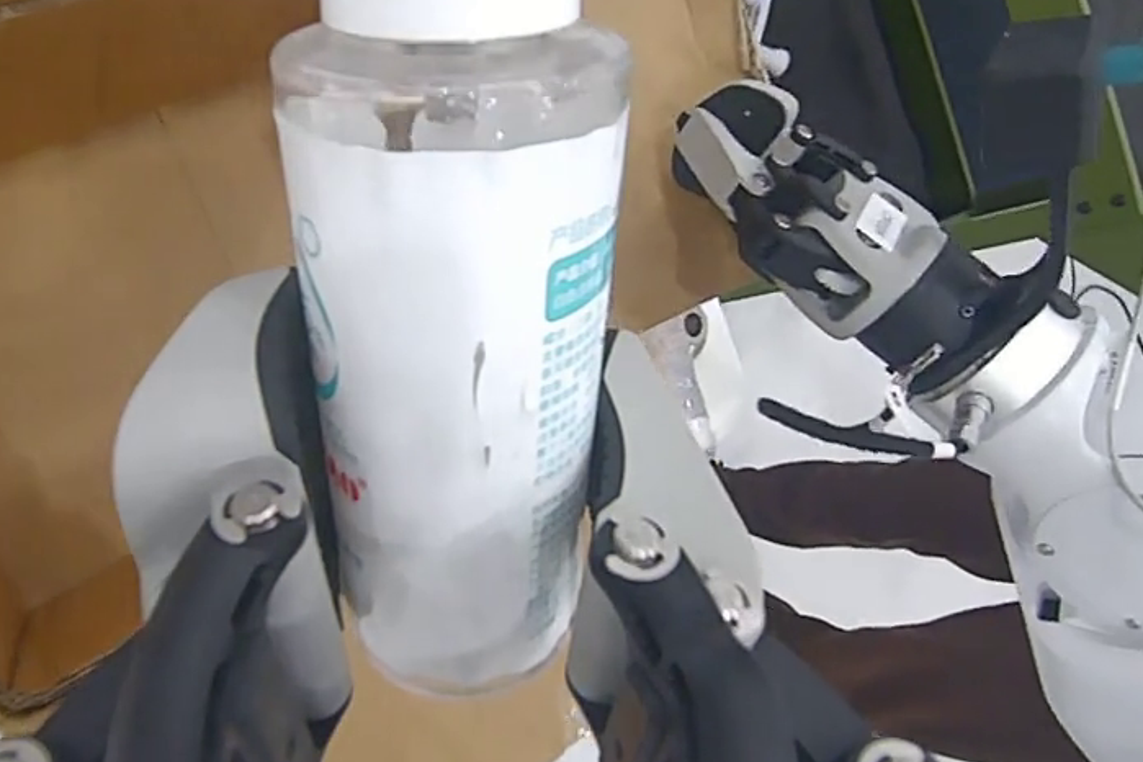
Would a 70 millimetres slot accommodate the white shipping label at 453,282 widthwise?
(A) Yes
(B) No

A

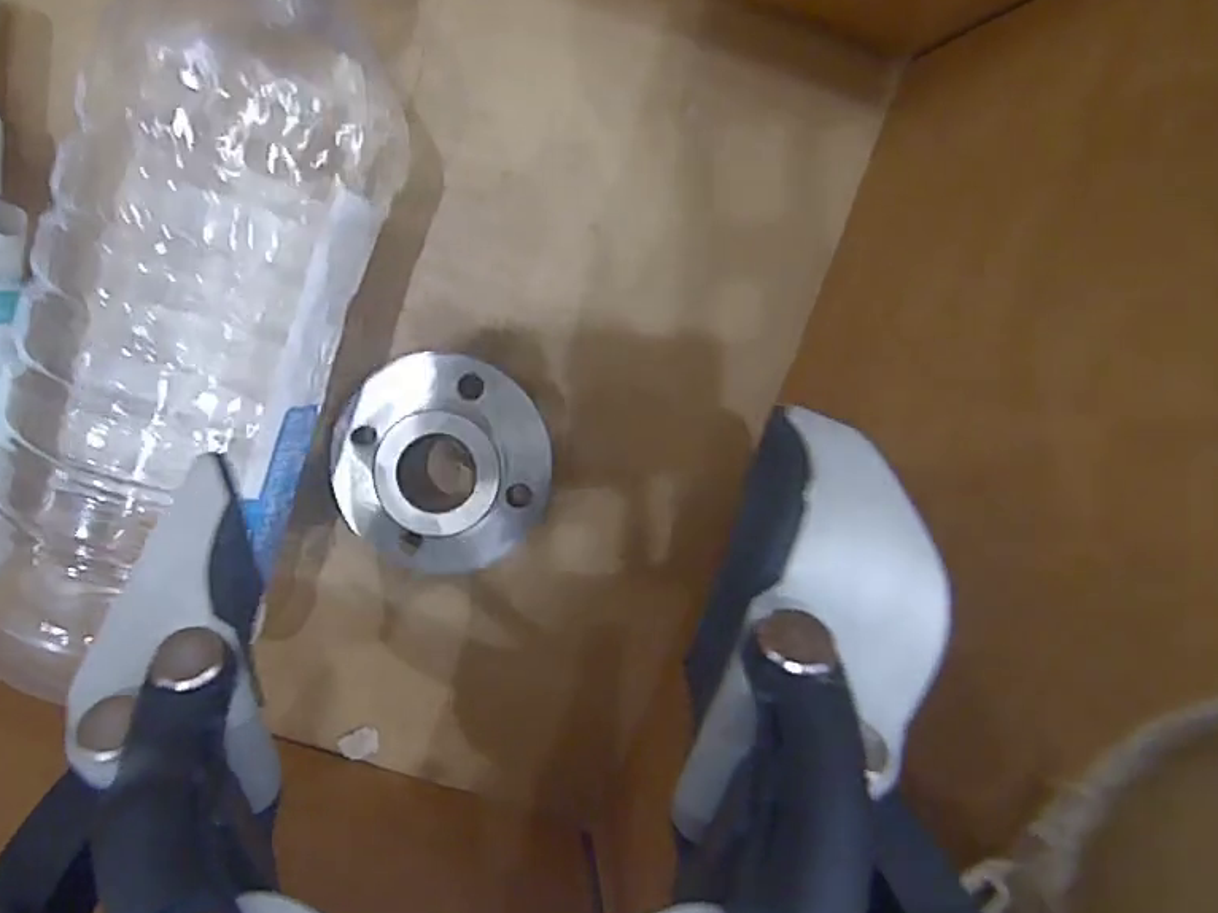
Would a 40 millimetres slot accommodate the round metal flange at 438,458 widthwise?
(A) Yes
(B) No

B

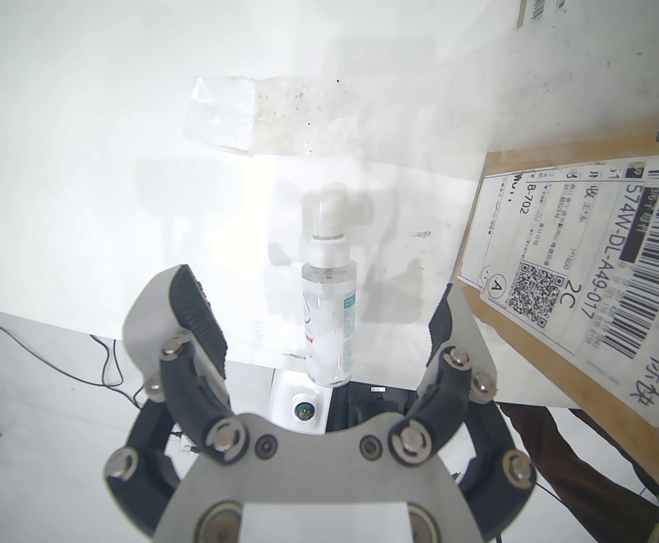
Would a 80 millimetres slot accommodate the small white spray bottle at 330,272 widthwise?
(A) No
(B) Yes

B

